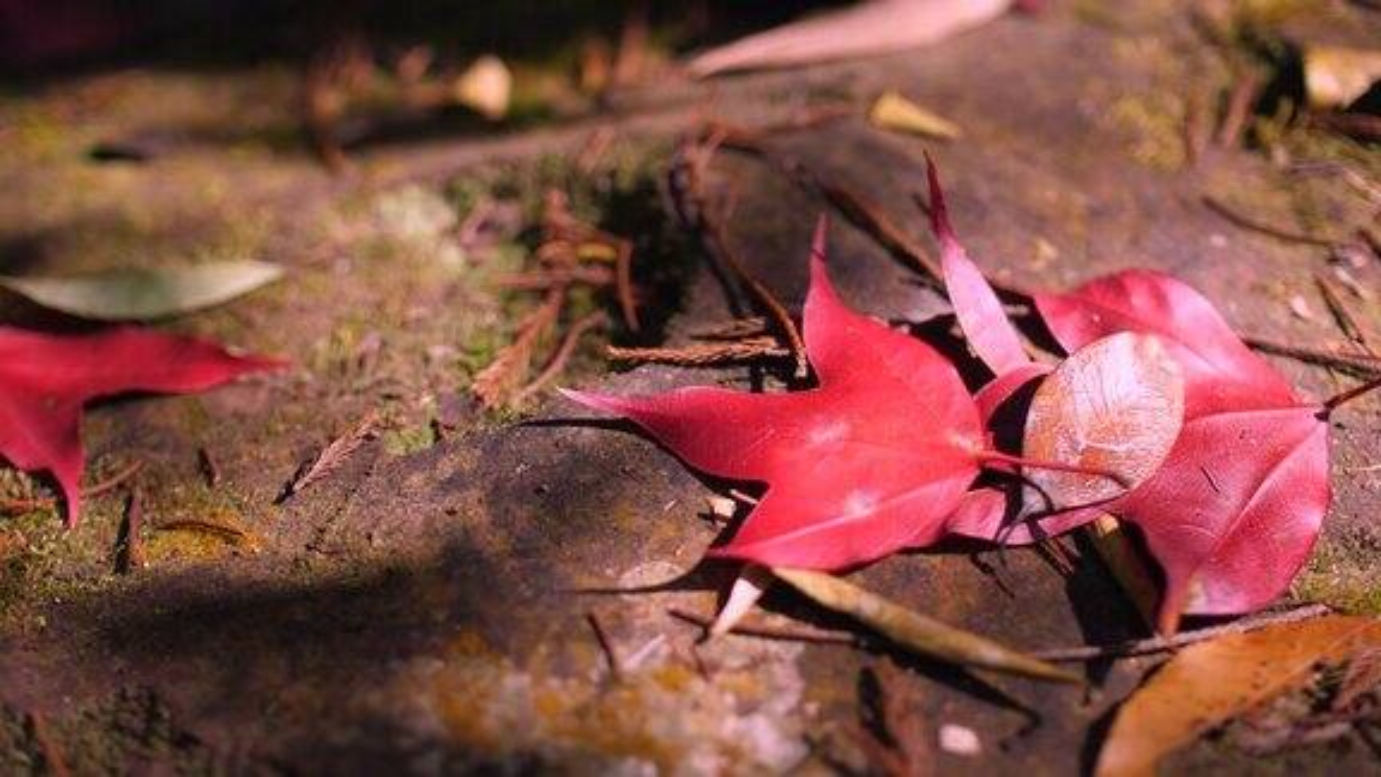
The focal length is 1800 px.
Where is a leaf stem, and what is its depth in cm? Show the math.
Location: (1051, 466)
Edge pixels: (979, 454), (1130, 483)
Size in the image = sqrt((1130 - 979)**2 + (483 - 454)**2) = 154 px
Physical size ~ 2.5 cm
Depth = focal length * physical size / size in the image = 1800 * 2.5 / 154 = 29.2 cm
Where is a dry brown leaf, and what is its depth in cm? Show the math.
Location: (1106, 418)
Edge pixels: (1044, 490), (1164, 346)
Size in the image = sqrt((1164 - 1044)**2 + (490 - 346)**2) = 187 px
Physical size ~ 3.1 cm
Depth = focal length * physical size / size in the image = 1800 * 3.1 / 187 = 29.8 cm
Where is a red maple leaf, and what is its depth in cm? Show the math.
Location: (833, 440)
Edge pixels: (579, 401), (981, 440)
Size in the image = sqrt((981 - 579)**2 + (440 - 401)**2) = 404 px
Physical size ~ 6.8 cm
Depth = focal length * physical size / size in the image = 1800 * 6.8 / 404 = 30.3 cm
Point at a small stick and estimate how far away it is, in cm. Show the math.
Location: (1180, 636)
Edge pixels: (1032, 655), (1331, 610)
Size in the image = sqrt((1331 - 1032)**2 + (655 - 610)**2) = 302 px
Physical size ~ 4.9 cm
Depth = focal length * physical size / size in the image = 1800 * 4.9 / 302 = 29.2 cm
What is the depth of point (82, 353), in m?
0.36
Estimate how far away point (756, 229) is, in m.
0.37
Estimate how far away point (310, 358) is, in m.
0.37
